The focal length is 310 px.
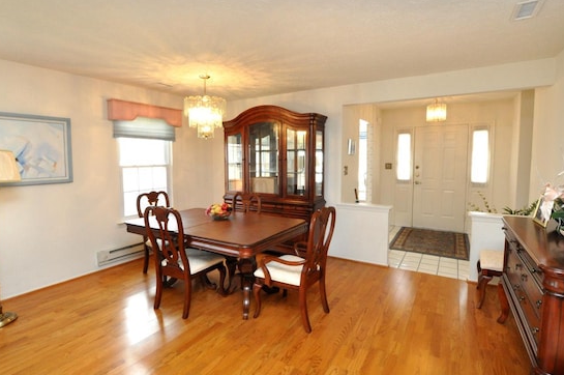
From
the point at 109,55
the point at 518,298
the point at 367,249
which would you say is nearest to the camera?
the point at 518,298

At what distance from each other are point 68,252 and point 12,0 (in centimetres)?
257

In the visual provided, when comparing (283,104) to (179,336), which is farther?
(283,104)

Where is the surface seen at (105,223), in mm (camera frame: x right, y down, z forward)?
(-2151, 432, 3719)

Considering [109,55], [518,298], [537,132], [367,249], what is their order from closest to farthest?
[518,298], [109,55], [537,132], [367,249]

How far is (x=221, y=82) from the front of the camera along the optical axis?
3.68m

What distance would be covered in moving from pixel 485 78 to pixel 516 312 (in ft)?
7.56

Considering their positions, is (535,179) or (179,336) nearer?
(179,336)

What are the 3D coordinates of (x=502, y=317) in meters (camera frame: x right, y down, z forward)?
(1.81, 1.07, 2.65)

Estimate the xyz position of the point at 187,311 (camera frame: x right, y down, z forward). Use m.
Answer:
(-0.81, 1.05, 2.66)

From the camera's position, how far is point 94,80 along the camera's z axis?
349cm

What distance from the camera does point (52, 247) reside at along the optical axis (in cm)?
326

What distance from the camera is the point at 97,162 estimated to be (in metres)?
3.61

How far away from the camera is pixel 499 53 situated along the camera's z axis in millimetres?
2801

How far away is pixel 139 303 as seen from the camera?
115 inches

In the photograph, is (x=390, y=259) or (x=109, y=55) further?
(x=390, y=259)

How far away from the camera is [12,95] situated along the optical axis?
2.88 meters

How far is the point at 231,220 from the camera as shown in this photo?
326cm

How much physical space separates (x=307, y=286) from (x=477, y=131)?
464cm

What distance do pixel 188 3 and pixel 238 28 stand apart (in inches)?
17.1

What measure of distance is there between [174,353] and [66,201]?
2.22 metres

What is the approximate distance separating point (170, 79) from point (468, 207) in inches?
208

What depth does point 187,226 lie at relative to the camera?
9.69 ft
